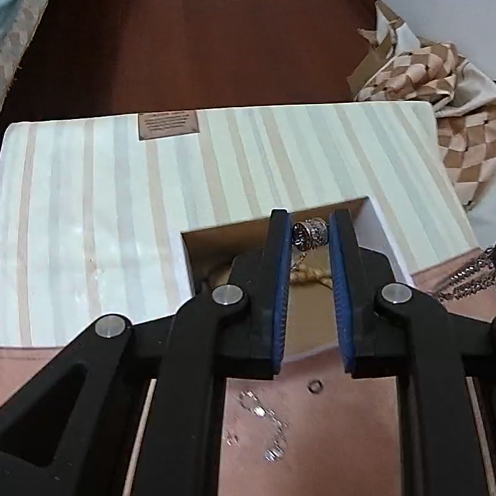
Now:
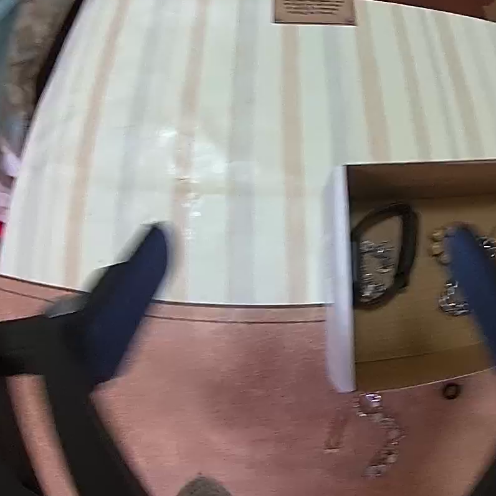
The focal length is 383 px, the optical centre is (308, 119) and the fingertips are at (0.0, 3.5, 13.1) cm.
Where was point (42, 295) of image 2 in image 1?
[7, 354]
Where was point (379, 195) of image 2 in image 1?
[220, 250]
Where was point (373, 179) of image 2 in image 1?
[206, 240]
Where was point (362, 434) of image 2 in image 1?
[252, 426]
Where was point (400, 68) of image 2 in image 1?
[234, 158]
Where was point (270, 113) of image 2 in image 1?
[143, 205]
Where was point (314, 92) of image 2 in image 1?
[172, 186]
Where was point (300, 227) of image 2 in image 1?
[173, 282]
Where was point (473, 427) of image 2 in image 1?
[344, 414]
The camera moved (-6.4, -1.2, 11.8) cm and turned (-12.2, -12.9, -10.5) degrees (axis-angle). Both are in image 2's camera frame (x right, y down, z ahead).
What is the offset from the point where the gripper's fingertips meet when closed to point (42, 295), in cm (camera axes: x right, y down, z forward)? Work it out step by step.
Same point in image 1: (7, 354)
Lens distortion: too large to triangulate
Depth by eye ≈ 20.6 cm
Right of the camera ≈ -19.2 cm
Down from the camera ≈ 12.7 cm
Offset = (right, down, depth) - fingertips = (-19.2, 12.7, 20.6) - (0.0, 3.5, 13.1) = (-19.2, 9.2, 7.5) cm
Would closing now pinch that exact spot? no
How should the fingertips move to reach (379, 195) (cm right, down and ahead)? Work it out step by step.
Same point in image 1: (220, 250)
Lens distortion: too large to triangulate
Depth by eye ≈ 24.4 cm
Right of the camera ≈ 4.7 cm
Down from the camera ≈ 5.0 cm
Offset = (right, down, depth) - fingertips = (4.7, 5.0, 24.4) - (0.0, 3.5, 13.1) = (4.7, 1.5, 11.3) cm
Would closing now pinch that exact spot? no
